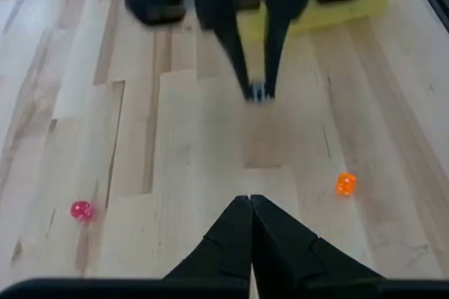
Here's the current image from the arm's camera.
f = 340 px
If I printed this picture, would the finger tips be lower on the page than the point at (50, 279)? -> no
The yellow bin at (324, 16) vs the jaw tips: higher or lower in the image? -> higher
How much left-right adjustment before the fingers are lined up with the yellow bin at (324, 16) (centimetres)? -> right: 10.6 cm
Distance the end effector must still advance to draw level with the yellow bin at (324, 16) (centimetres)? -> 30.9 cm
